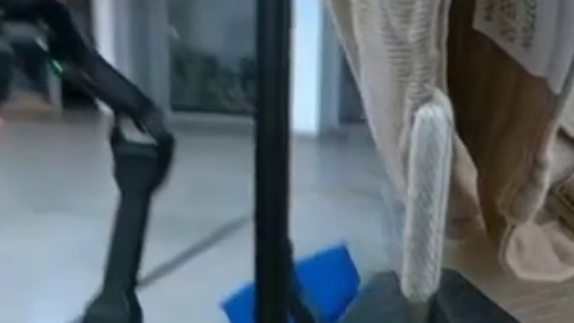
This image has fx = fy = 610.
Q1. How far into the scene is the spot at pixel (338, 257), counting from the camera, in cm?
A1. approximately 308.5 centimeters

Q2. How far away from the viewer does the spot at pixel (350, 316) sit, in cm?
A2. approximately 8.1 centimeters

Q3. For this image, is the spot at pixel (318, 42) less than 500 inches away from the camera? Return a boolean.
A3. true

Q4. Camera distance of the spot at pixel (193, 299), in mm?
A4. approximately 3389 millimeters

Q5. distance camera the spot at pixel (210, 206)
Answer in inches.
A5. approximately 196.3 inches

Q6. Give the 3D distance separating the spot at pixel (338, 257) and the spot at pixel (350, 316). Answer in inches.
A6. approximately 120.2 inches

